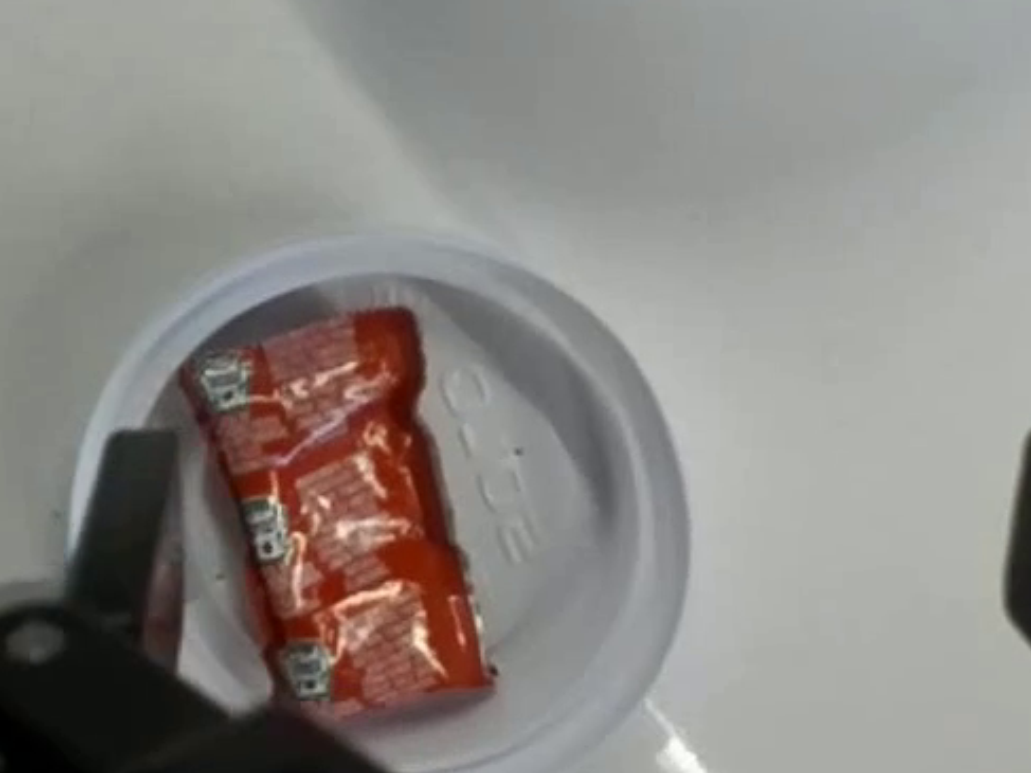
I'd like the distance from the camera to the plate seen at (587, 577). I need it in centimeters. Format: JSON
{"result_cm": 24.0}

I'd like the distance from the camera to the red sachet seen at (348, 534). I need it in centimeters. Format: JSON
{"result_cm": 23.2}

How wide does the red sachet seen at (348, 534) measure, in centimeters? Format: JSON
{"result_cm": 3.2}

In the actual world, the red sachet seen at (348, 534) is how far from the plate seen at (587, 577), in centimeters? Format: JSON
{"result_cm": 3.9}

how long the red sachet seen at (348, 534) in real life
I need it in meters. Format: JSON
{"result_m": 0.060}

